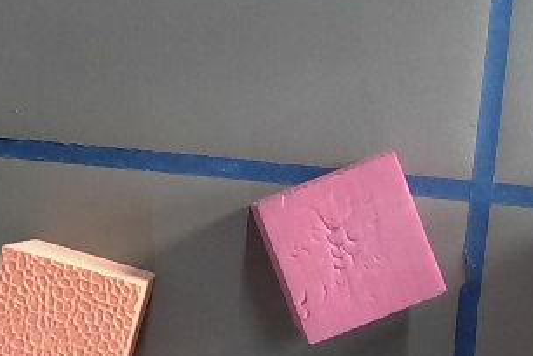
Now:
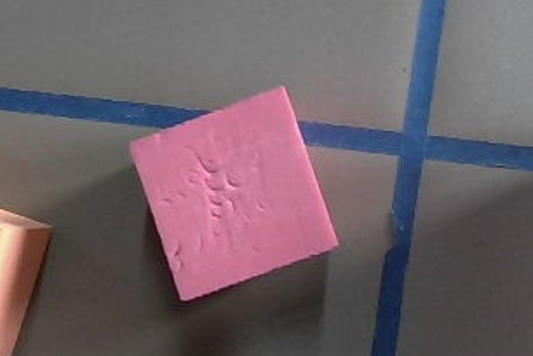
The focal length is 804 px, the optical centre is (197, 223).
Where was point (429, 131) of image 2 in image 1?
[495, 179]
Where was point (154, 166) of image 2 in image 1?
[280, 225]
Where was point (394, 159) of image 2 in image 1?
[465, 205]
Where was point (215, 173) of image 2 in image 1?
[335, 230]
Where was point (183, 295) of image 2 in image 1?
[311, 339]
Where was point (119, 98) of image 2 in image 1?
[215, 154]
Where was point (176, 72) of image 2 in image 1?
[268, 129]
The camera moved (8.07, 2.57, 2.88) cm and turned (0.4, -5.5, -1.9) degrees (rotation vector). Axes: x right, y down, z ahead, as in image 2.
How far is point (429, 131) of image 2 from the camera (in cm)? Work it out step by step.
Match in image 1: (495, 179)
Lens distortion: small
With the camera's turn undone = (495, 179) rotated by (-0.4, 5.5, 1.9) degrees = (587, 195)
Disparity in x = 587 - 429 = 158 px
Pixels from centre = 587 - 197 = 390 px
Depth = (focal length * move right - pixels from centre * move ahead) / disparity = (804 * 8.07 - 390 * 2.88) / 158 = (6488.28 - 1123.2) / 158 = 5365.08 / 158 = 34.0 cm
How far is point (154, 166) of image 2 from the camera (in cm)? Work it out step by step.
Match in image 1: (280, 225)
Lens distortion: small
With the camera's turn undone = (280, 225) rotated by (-0.4, 5.5, 1.9) degrees = (359, 235)
Disparity in x = 359 - 154 = 205 px
Pixels from centre = 359 - 197 = 162 px
Depth = (focal length * move right - pixels from centre * move ahead) / disparity = (804 * 8.07 - 162 * 2.88) / 205 = (6488.28 - 466.56) / 205 = 6021.72 / 205 = 29.4 cm
